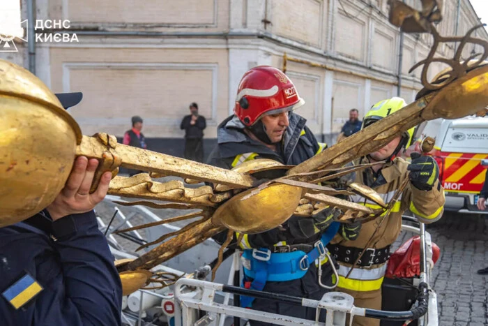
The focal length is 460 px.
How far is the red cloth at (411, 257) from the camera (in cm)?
317.0
